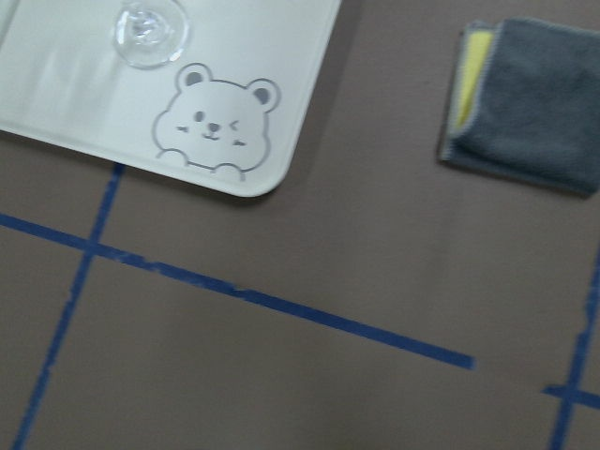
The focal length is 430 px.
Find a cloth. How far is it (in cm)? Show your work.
Location: (539, 104)
Endpoints: (516, 180), (549, 23)
Size in the image = sqrt((549 - 516)^2 + (180 - 23)^2) = 160 px
True size ≈ 13.2 cm
Distance from the camera = focal length * true size / size in the image = 430 * 13.2 / 160 = 35.5 cm
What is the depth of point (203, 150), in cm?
36.5
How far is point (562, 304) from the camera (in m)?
0.33
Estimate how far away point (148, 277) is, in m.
0.36
